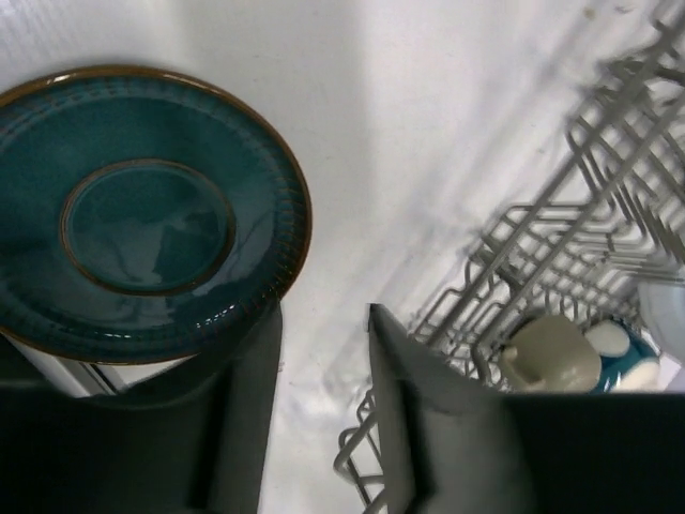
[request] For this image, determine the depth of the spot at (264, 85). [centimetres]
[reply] Looking through the camera, the spot at (264, 85) is about 16.9 cm away.
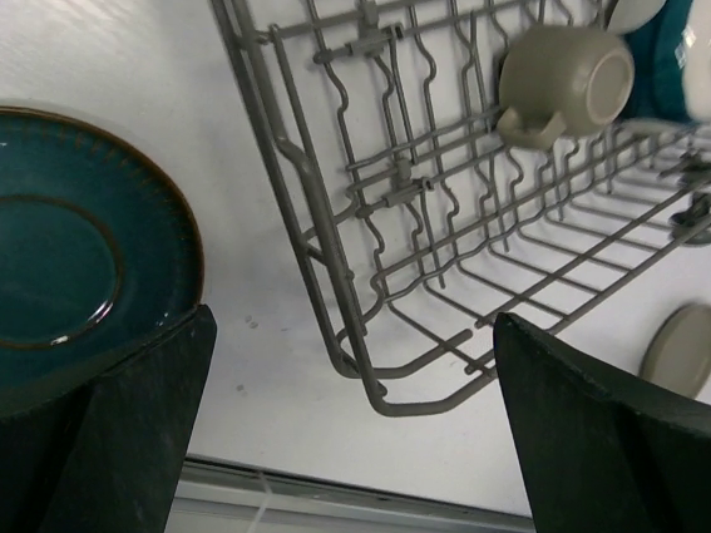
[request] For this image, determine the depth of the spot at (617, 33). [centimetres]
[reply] Looking through the camera, the spot at (617, 33) is about 31.8 cm away.
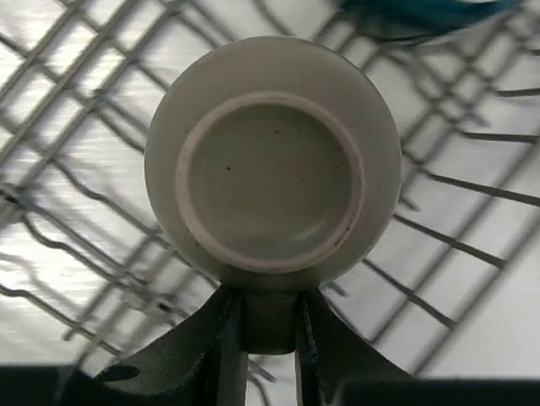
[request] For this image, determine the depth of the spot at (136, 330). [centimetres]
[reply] Looking through the camera, the spot at (136, 330) is about 24.6 cm away.
